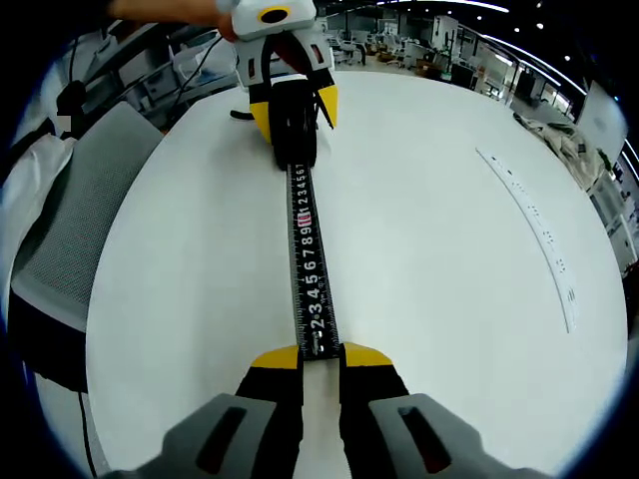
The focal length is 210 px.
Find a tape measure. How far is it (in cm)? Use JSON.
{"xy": [318, 338], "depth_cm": 11.7}
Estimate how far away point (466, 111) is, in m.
0.333
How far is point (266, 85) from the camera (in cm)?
16.4
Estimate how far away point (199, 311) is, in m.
0.140
